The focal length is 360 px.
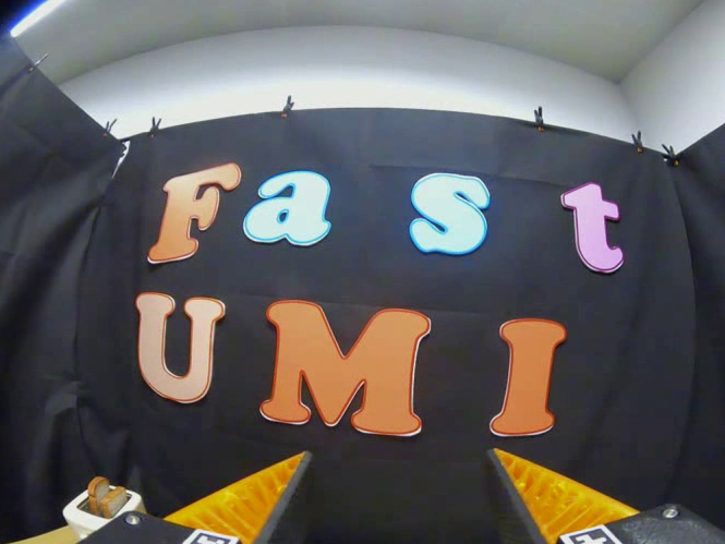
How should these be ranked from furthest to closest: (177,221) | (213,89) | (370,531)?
(213,89)
(177,221)
(370,531)

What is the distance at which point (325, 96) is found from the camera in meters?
1.143

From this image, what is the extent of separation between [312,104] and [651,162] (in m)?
1.153

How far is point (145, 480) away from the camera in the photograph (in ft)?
2.476

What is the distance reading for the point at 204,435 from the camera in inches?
29.43

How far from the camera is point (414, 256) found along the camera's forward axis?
79.1cm

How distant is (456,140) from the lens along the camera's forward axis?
89.2cm

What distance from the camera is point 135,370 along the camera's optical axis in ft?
2.674

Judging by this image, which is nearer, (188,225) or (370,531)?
(370,531)

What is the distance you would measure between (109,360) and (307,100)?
3.749ft

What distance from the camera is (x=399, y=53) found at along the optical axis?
1290 mm

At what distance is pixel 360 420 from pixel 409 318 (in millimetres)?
276

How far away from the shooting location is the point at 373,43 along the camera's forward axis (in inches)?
51.95

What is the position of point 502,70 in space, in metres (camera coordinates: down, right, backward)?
(-1.053, 0.570, -1.258)

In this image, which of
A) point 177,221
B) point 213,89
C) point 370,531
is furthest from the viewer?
point 213,89

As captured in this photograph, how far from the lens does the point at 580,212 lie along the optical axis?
783 millimetres

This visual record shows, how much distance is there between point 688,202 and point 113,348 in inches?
71.23

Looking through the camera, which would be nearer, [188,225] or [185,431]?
[185,431]

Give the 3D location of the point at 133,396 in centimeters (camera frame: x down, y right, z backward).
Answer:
(37.2, -66.4, -80.2)

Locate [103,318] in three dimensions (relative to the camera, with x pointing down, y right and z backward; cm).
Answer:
(12.6, -76.4, -83.2)

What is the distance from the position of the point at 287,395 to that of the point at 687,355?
1.041 m

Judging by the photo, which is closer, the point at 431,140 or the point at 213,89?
the point at 431,140

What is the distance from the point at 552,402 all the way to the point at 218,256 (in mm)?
893
